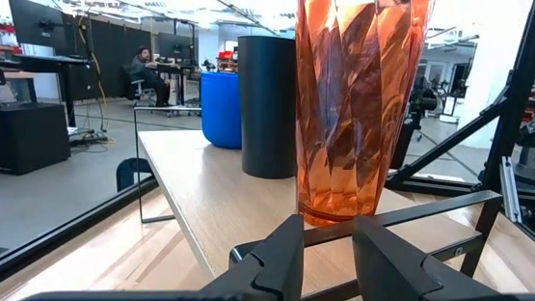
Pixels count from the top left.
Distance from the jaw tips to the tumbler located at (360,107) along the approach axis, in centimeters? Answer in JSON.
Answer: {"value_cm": 9.2}
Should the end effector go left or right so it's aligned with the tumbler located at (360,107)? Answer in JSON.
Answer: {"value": "right"}
